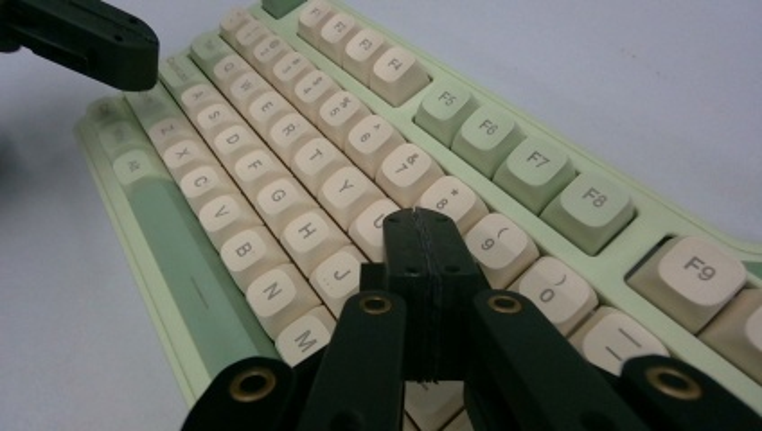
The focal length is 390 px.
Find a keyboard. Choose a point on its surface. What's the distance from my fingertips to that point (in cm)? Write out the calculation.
Where the fingertips would meet: pixel (411, 238), depth ≈ 11.2 cm
Keyboard: pixel (306, 130), depth ≈ 14.7 cm
Forward = object depth − fingertip depth = 14.7 − 11.2 = 3.5 cm
Right of the fingertips ≈ -3.7 cm
Down from the fingertips ≈ -3.9 cm
Total distance = √(forward² + right² + down²) = √(3.5² + (-3.7)² + (-3.9)²) = 6.4 cm
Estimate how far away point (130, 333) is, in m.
0.15
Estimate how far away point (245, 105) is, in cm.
16.4
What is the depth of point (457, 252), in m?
0.08
